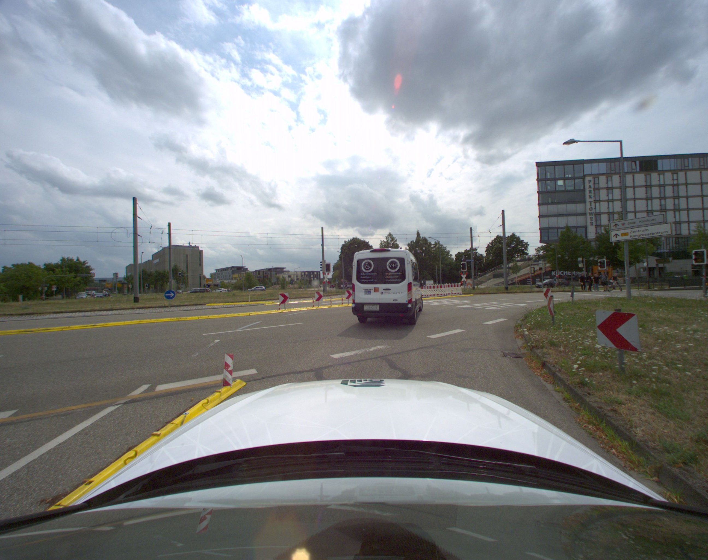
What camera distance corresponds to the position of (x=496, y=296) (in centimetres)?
2106

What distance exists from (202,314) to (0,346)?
19.7 feet

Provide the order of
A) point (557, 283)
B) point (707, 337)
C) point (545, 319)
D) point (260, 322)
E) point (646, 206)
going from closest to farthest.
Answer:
point (707, 337) < point (545, 319) < point (260, 322) < point (557, 283) < point (646, 206)

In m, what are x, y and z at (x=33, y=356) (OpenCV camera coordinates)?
(-6.94, 1.64, 5.65)

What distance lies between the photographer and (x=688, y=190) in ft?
200

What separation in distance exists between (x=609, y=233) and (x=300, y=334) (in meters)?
21.9

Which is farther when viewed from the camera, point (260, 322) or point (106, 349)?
point (260, 322)

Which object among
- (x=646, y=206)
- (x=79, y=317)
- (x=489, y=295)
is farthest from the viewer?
(x=646, y=206)

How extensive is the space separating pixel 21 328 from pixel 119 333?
4145mm

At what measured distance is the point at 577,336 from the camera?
5.21 metres

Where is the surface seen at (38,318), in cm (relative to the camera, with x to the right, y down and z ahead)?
(-1482, 182, 1227)

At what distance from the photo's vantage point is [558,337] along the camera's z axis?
18.2ft

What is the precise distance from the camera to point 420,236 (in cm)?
5836

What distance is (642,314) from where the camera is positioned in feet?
30.2

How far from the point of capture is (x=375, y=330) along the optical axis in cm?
781

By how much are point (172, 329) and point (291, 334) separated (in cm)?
432

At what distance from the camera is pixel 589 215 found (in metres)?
62.3

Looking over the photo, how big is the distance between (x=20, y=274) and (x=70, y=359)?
296ft

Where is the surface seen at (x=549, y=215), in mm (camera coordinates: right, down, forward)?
(44986, -14633, 62591)

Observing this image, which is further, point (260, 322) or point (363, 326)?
point (260, 322)

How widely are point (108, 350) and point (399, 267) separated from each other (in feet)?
24.7

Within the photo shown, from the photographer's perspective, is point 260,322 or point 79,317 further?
point 79,317

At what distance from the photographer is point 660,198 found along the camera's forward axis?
201 feet
